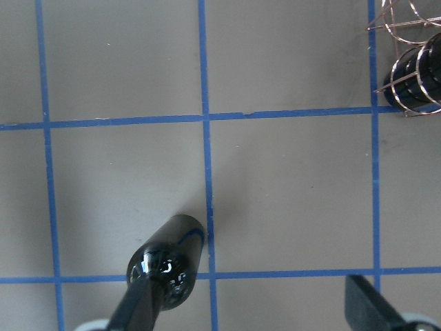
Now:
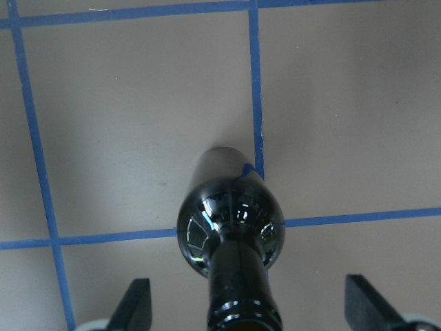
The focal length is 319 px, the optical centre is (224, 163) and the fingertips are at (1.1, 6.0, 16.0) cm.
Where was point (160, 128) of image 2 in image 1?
[139, 199]
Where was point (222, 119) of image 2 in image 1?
[183, 194]
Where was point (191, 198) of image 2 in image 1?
[138, 252]
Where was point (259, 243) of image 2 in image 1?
[169, 285]
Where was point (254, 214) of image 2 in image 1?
[174, 266]
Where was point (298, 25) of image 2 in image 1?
[238, 131]
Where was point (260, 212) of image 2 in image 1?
[178, 265]
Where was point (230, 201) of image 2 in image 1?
[160, 256]
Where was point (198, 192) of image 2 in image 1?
[143, 248]
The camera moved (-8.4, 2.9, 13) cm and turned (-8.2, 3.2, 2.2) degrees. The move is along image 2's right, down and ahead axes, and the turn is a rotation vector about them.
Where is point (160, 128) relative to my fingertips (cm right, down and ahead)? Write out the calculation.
Same point in image 1: (139, 199)
Lens distortion: small
Without the rotation = (139, 199) rotated by (8.2, -3.2, -2.2) degrees = (121, 157)
Shift in x = 121 - 160 = -39 px
Pixels from centre = 121 - 224 = -103 px
Depth = (focal length * move right - pixels from centre * move ahead) / shift = (319 * (-8.4) - (-103) * 13) / (-39) = (-2679.6 - (-1339)) / (-39) = -1340.6 / (-39) = 34.4 cm
Right of the camera = (x - centre x) * depth / focal length = (160 - 224) * 34.4 / 319 = -6.9 cm
Down from the camera = (y - centre y) * depth / focal length = (128 - 163) * 34.4 / 319 = -3.8 cm
From the fingertips = (right, down, depth) - fingertips = (-6.9, -3.8, 34.4) - (1.1, 6.0, 16.0) = (-8.0, -9.8, 18.4) cm
Would the fingertips close on that exact spot? no
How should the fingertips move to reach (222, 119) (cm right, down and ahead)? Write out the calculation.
Same point in image 1: (183, 194)
Lens distortion: small
Without the rotation = (183, 194) rotated by (8.2, -3.2, -2.2) degrees = (165, 150)
Shift in x = 165 - 222 = -57 px
Pixels from centre = 165 - 224 = -59 px
Depth = (focal length * move right - pixels from centre * move ahead) / shift = (319 * (-8.4) - (-59) * 13) / (-57) = (-2679.6 - (-767)) / (-57) = -1912.6 / (-57) = 33.6 cm
Right of the camera = (x - centre x) * depth / focal length = (222 - 224) * 33.6 / 319 = -0.2 cm
Down from the camera = (y - centre y) * depth / focal length = (119 - 163) * 33.6 / 319 = -4.6 cm
From the fingertips = (right, down, depth) - fingertips = (-0.2, -4.6, 33.6) - (1.1, 6.0, 16.0) = (-1.3, -10.6, 17.6) cm
Would the fingertips close on that exact spot? no
